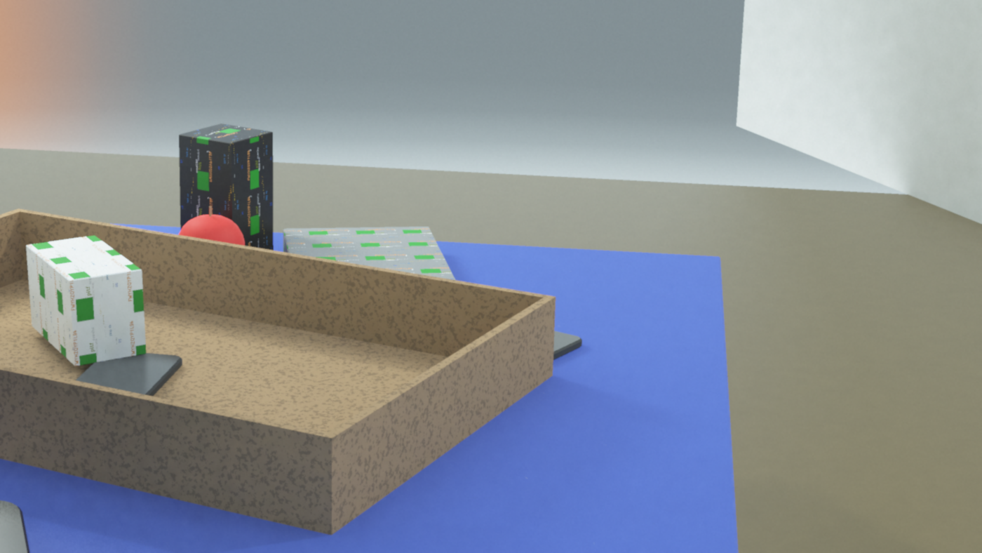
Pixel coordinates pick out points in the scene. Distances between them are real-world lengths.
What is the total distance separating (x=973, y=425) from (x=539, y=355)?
2689 mm

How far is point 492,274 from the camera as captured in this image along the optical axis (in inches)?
79.59

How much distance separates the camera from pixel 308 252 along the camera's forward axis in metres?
1.981

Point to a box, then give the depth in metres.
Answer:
[86,300], 1.660 metres

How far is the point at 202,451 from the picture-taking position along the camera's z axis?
55.07 inches

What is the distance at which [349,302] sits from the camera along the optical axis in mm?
1780

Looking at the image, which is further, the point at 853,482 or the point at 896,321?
the point at 896,321

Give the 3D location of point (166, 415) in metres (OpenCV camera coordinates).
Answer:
(-0.241, 0.103, 1.405)

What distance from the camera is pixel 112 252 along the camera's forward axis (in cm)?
172.8

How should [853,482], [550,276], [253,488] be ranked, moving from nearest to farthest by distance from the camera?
[253,488]
[550,276]
[853,482]

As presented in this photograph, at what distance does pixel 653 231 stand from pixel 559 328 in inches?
151.78

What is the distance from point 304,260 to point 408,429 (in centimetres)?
37.6

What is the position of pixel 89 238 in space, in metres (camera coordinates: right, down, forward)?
(-0.376, -0.035, 1.769)

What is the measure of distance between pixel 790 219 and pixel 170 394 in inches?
173.55

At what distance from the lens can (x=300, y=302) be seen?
1804 millimetres

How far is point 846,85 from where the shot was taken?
6.505 m

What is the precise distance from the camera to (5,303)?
6.119 ft

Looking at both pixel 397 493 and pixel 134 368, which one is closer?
pixel 397 493
